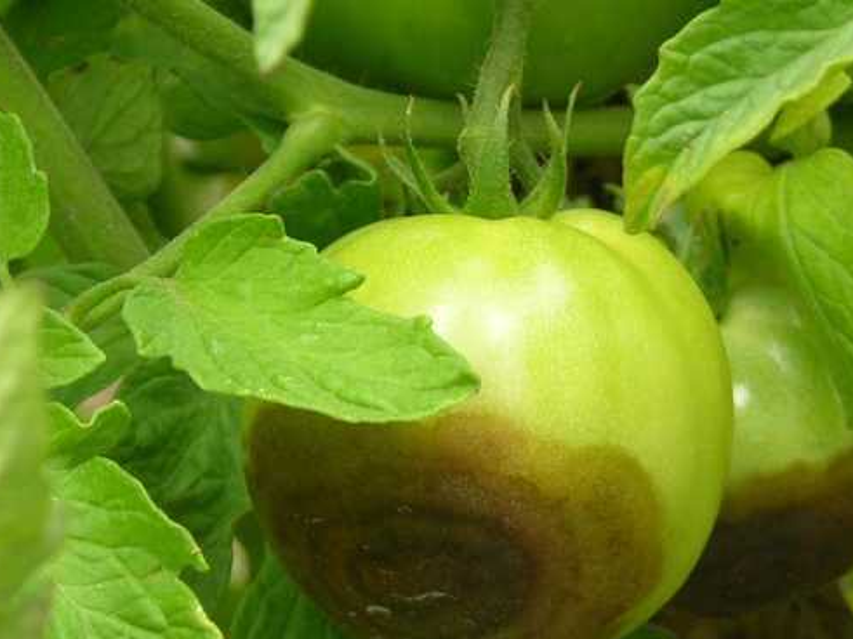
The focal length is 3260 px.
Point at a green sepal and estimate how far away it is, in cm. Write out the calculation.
Position in the image: (553, 169)
Opposite edges: (541, 217), (572, 92)
Span in the image = sqrt((572 - 541)^2 + (217 - 92)^2) = 129 px
True span ≈ 1.9 cm
Depth = focal length * true span / span in the image = 3260 * 1.9 / 129 = 48.0 cm
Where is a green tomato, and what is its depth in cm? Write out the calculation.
Position in the image: (511, 457)
Opposite edges: (358, 638), (667, 252)
Span in the image = sqrt((667 - 358)^2 + (638 - 252)^2) = 494 px
True span ≈ 7.0 cm
Depth = focal length * true span / span in the image = 3260 * 7.0 / 494 = 46.2 cm
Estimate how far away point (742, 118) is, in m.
0.440
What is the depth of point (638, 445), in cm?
45.9
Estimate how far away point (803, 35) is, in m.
0.445
